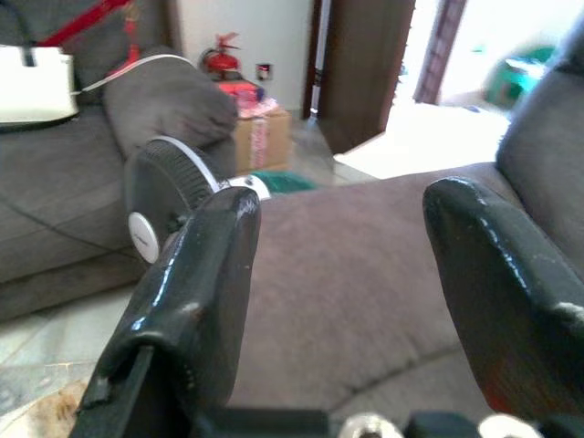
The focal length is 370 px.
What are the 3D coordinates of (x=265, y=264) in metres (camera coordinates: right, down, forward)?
(-0.029, 0.061, 0.426)

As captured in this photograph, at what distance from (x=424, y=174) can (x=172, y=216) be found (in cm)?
47.4

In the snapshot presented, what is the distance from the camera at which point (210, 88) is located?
0.887 meters

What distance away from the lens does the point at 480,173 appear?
67.3cm

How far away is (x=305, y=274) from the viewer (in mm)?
428

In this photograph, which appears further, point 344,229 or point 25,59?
point 25,59

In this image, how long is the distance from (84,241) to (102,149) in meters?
0.222

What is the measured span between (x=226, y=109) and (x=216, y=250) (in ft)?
2.782

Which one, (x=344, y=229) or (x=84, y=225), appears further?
(x=84, y=225)

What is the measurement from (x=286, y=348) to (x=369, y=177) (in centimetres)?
73.2

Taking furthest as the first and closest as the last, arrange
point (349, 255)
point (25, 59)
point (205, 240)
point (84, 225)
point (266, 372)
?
1. point (25, 59)
2. point (84, 225)
3. point (349, 255)
4. point (266, 372)
5. point (205, 240)

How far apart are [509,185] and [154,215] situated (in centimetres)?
63.9

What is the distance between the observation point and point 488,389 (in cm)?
7.4

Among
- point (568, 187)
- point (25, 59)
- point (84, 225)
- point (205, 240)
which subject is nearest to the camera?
point (205, 240)

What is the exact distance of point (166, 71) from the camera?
38.35 inches

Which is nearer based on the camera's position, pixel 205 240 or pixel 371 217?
pixel 205 240

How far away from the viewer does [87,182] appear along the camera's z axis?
2.689 ft

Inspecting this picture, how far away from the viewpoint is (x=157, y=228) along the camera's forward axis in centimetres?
67.2

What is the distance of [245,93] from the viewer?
1143mm

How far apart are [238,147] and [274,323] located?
83.8cm

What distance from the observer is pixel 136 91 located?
3.005 feet

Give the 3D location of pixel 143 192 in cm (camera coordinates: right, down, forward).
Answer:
(-28.1, -3.5, 71.0)

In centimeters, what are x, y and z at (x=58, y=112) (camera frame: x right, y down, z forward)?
(-60.4, -25.6, 96.5)
